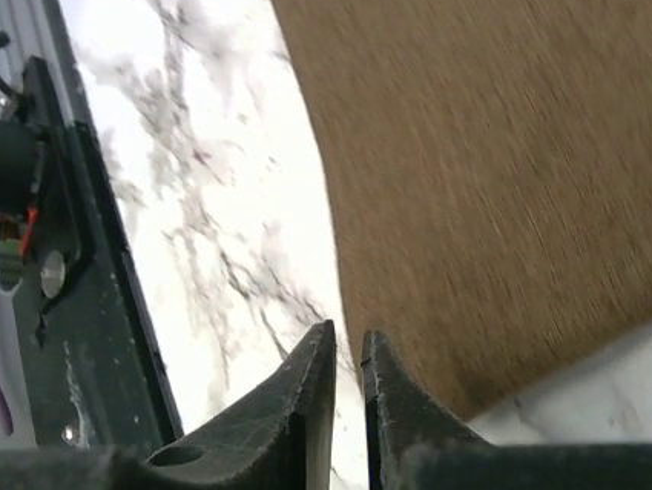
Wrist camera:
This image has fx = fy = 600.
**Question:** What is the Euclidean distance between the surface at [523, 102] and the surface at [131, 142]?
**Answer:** roughly 254mm

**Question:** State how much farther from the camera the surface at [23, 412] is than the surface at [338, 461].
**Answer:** roughly 194mm

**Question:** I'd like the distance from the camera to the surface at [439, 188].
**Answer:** roughly 194mm

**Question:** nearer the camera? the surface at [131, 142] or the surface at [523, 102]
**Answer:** the surface at [523, 102]

